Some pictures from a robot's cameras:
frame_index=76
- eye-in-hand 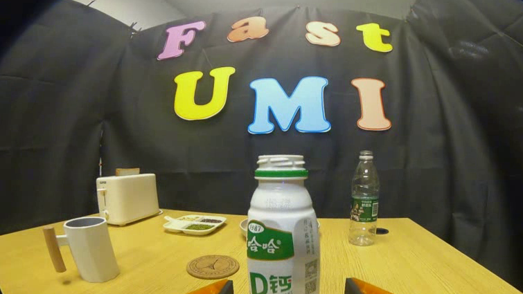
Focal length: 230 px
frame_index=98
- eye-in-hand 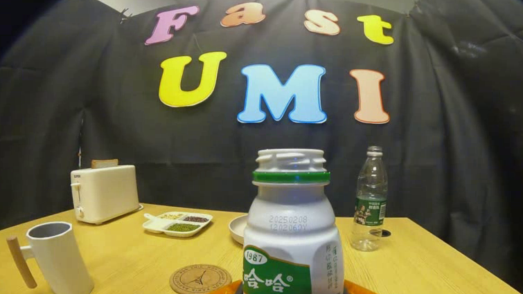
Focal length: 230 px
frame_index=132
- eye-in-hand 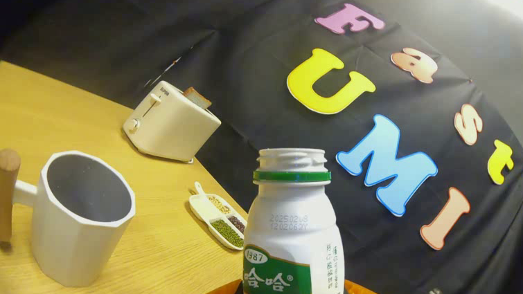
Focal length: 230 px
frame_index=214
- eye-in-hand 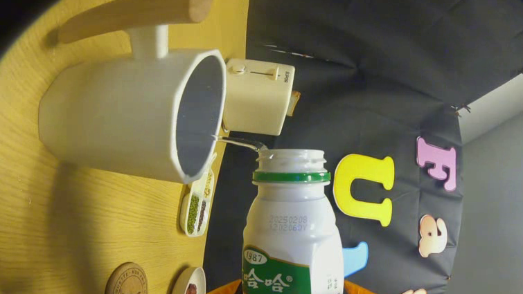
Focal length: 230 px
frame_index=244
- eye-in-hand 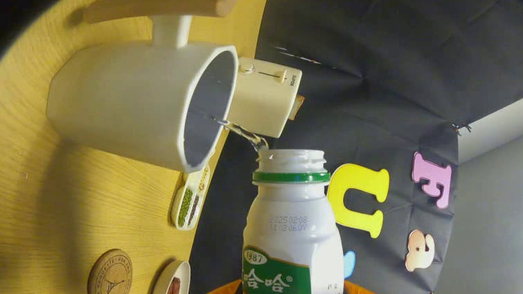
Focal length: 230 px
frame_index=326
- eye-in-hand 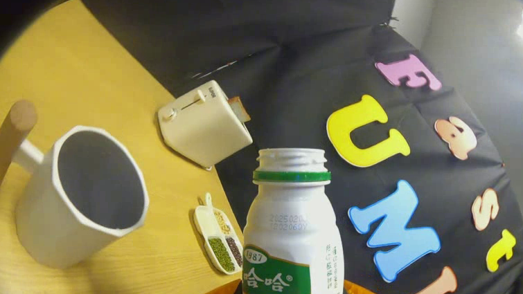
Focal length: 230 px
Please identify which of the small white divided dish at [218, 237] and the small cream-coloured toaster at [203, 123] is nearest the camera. The small white divided dish
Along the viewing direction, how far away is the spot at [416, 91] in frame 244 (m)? 1.025 m
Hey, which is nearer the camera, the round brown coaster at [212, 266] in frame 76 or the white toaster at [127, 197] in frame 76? The round brown coaster
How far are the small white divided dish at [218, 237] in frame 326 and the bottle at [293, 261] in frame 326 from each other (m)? 0.388 m
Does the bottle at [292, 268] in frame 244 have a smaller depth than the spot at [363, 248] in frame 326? Yes
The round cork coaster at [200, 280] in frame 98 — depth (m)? 0.258 m
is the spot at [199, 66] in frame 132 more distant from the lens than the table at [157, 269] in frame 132 Yes
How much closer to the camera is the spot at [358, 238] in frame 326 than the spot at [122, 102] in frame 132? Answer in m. 0.265 m
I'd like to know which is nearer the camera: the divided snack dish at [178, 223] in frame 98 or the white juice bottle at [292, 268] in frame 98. The white juice bottle
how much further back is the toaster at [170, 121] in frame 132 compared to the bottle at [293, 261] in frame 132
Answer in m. 0.452 m
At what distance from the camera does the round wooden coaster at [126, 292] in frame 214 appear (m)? 0.178 m
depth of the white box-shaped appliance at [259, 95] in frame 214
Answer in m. 0.533 m
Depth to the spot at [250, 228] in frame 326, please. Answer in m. 0.106 m
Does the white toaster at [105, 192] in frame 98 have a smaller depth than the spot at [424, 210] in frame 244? Yes
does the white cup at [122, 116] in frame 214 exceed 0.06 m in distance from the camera Yes
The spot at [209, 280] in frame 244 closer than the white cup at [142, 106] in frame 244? No
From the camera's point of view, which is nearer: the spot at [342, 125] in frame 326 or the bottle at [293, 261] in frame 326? The bottle at [293, 261] in frame 326
